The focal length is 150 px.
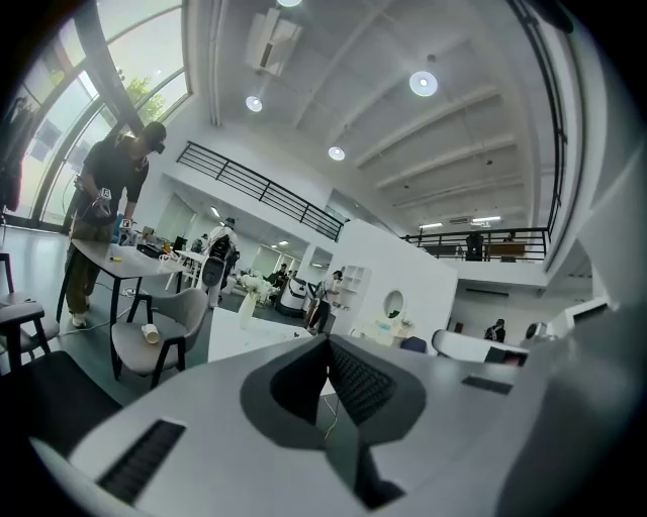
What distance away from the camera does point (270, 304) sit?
3335 mm

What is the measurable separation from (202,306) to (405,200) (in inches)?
232.32

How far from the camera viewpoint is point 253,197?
313.0 cm

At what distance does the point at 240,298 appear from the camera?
2.884 m

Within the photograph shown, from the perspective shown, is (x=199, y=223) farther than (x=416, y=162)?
Yes

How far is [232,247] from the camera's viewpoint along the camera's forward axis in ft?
5.807

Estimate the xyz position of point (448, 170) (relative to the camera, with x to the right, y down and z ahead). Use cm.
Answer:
(341.2, -244.3, 304.3)

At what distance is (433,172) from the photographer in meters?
3.343

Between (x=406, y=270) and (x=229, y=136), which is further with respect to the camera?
(x=229, y=136)

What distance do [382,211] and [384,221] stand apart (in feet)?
1.173

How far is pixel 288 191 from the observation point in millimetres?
3501

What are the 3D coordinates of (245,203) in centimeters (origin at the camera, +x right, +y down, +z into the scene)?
(-168.9, -127.3, 306.7)

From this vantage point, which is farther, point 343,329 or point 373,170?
point 373,170

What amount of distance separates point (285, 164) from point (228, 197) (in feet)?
5.504

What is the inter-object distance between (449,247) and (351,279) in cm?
228.7

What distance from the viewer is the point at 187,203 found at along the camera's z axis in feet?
12.529

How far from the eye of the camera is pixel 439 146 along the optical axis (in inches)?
105.86
